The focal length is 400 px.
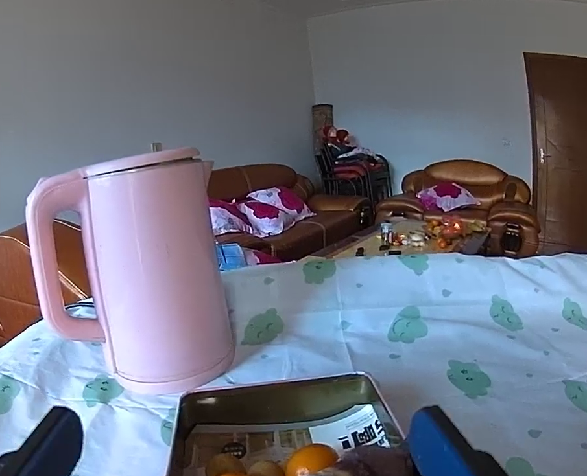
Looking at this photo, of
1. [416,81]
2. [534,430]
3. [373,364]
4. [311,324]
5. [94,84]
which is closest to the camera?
[534,430]

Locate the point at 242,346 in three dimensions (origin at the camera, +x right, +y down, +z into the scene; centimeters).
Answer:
(-5.8, 12.5, 44.2)

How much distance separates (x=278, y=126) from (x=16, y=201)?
2.814 metres

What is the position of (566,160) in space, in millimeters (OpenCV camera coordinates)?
(2979, -947, 3524)

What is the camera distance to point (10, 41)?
5.897ft

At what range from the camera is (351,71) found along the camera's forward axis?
14.717 ft

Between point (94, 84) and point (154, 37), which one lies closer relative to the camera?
point (94, 84)

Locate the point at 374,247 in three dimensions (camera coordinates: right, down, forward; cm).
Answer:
(42.9, 4.1, 207.4)

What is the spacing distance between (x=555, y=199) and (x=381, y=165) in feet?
6.652

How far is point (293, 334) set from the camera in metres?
0.457

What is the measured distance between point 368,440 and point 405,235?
6.615 ft

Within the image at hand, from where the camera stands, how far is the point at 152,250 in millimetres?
336

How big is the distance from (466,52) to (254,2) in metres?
2.332

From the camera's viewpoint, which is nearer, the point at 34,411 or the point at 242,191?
the point at 34,411

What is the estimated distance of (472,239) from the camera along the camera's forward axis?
7.198ft

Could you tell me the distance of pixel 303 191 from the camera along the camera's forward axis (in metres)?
3.869

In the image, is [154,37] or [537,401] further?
[154,37]

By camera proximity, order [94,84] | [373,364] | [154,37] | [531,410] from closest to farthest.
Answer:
[531,410] < [373,364] < [94,84] < [154,37]

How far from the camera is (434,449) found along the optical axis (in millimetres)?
90

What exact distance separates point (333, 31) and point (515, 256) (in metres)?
3.344

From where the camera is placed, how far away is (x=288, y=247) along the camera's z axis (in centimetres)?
260.4

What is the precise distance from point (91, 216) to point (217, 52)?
3.529 m

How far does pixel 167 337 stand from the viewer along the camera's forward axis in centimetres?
34.9
